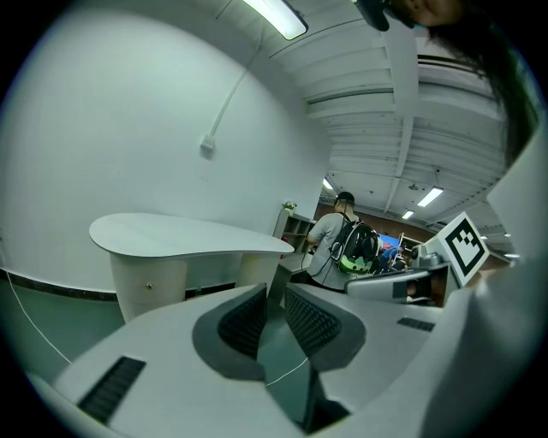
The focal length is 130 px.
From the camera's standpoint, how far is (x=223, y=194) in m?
1.005

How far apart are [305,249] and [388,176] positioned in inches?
89.84

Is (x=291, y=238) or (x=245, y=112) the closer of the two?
(x=245, y=112)

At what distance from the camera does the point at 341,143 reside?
1831 mm

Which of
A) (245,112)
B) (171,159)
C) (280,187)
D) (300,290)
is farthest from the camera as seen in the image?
(280,187)

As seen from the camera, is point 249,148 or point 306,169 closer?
point 249,148

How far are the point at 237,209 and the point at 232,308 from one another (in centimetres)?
110.8

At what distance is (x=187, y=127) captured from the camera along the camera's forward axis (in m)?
0.669

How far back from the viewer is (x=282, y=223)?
1.468 metres

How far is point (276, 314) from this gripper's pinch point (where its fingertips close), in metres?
1.459

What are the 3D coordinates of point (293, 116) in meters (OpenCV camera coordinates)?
(0.217, -1.161, 1.238)

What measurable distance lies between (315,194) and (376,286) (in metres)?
1.934

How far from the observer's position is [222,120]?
804 mm

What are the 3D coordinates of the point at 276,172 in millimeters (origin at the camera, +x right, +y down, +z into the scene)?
(20, -484, 1301)

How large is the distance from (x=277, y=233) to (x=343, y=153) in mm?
1938

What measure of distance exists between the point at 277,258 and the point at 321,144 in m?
1.769

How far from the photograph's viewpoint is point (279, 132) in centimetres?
118.2

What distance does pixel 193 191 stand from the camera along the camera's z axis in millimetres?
835

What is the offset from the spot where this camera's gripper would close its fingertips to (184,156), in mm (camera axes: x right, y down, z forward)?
(-616, -473, 615)

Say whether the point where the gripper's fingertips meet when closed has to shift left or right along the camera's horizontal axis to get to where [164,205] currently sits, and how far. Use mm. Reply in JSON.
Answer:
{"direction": "left", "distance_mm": 749}

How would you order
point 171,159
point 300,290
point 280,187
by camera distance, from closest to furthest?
point 300,290 → point 171,159 → point 280,187

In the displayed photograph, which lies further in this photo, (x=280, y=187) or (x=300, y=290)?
(x=280, y=187)

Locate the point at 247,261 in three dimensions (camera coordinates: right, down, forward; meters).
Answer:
(-0.184, 0.299, 0.868)

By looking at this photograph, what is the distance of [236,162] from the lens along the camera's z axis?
1001 millimetres

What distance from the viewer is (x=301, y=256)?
73.54 inches

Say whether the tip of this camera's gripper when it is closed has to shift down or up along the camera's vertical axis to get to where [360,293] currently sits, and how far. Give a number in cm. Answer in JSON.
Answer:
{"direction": "down", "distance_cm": 3.2}

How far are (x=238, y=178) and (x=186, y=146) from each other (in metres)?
0.472
